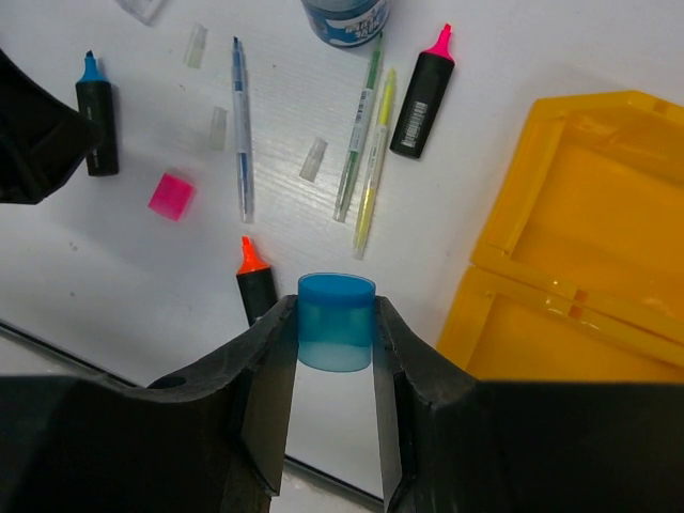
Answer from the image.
The distance between the camera and the spot at pixel (5, 211) comes out to 352 mm.
The distance from the spot at pixel (521, 387) to the spot at pixel (119, 315) is 373 mm.
Looking through the camera, the spot at pixel (119, 315) is about 343 mm away.
From the viewpoint of this photo, the spot at pixel (583, 81) is 304 mm away.
The 3D distance between the spot at pixel (18, 134) and the spot at pixel (583, 81) comes to 354 mm.
Compared with the spot at pixel (521, 387), the spot at pixel (265, 47) is farther from the lens by 294 mm.
